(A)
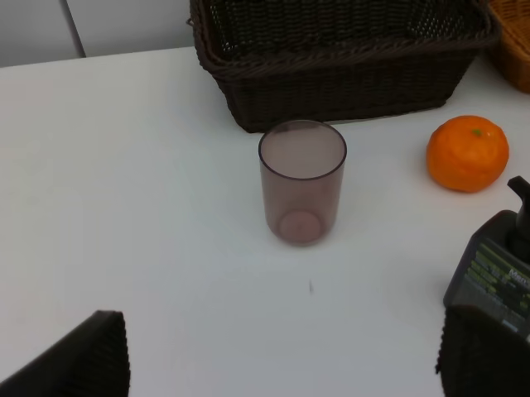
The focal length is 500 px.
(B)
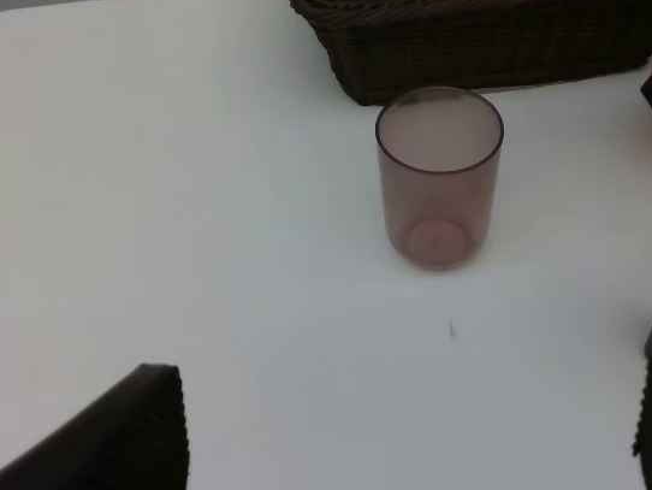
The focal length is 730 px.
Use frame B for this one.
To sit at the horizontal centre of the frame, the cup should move left.
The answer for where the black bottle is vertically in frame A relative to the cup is down.
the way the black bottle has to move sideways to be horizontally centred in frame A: left.
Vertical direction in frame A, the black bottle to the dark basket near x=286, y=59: up.
